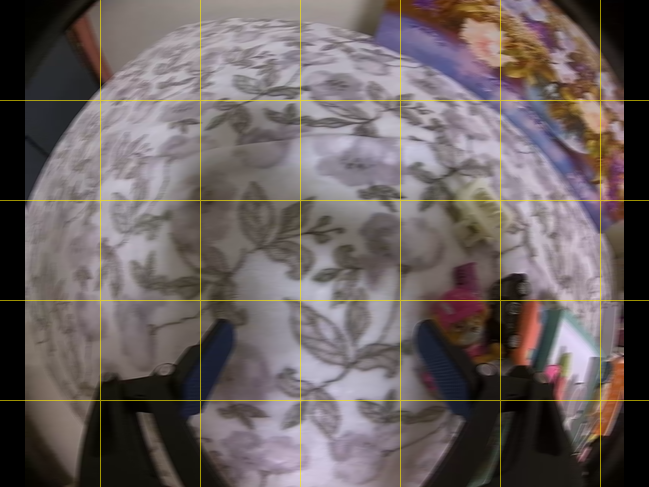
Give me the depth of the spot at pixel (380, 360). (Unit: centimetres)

14.6 centimeters.

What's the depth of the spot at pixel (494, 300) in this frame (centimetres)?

14.9 centimeters.

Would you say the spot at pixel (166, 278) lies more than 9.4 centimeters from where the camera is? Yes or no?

Yes.

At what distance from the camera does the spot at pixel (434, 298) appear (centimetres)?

15.8 centimeters.

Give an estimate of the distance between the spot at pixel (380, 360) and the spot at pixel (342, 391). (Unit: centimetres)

3.4 centimeters.

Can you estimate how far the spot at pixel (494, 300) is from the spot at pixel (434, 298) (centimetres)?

5.8 centimeters.

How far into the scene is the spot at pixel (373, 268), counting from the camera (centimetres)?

15.9 centimeters.

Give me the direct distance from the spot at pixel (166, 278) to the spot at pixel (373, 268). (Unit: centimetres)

15.5 centimeters.

